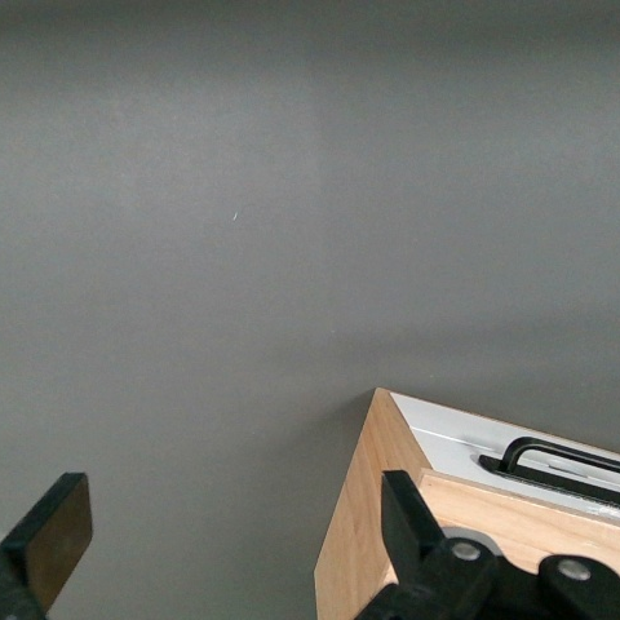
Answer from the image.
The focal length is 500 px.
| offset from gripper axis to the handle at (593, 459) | 285 millimeters right and 81 millimeters down |
